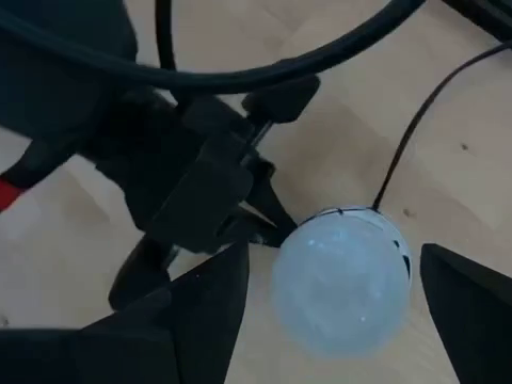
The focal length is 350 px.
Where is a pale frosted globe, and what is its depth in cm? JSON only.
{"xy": [342, 280], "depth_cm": 14.1}
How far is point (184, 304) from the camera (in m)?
0.066
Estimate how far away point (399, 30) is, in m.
0.307
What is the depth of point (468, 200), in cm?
27.8
